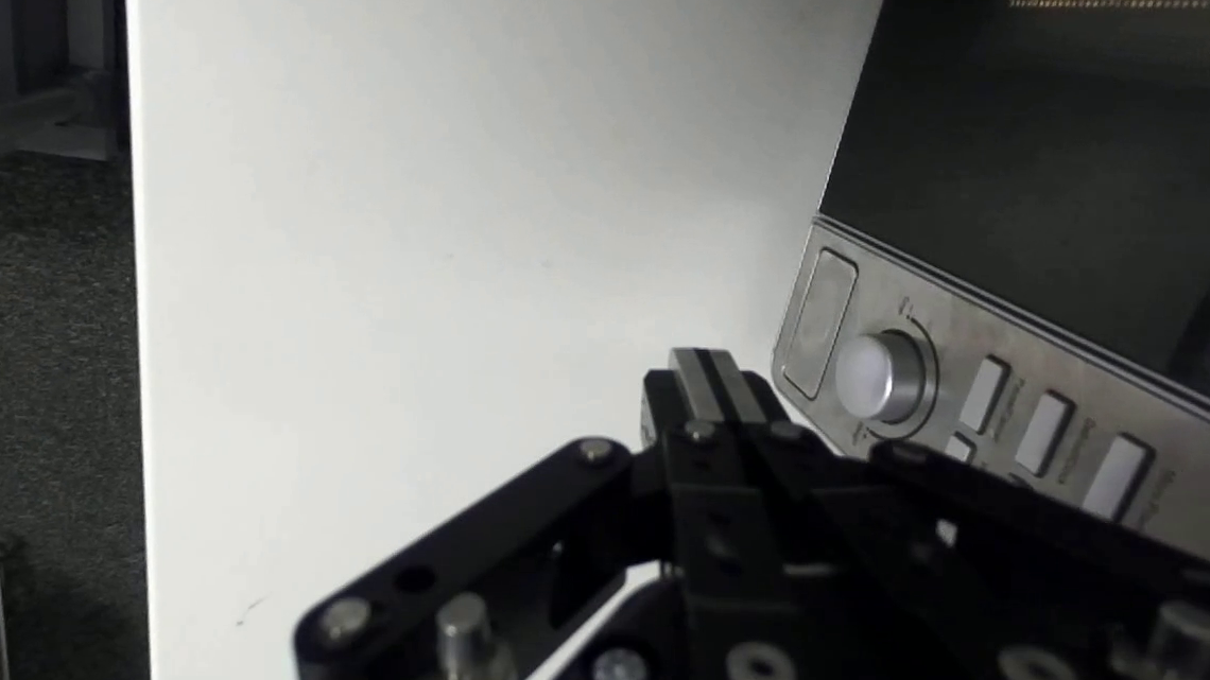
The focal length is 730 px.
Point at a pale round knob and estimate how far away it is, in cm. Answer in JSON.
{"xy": [879, 378], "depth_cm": 24.8}
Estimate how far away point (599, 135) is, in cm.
29.1
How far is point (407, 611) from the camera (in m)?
0.09
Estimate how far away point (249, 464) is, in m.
0.31
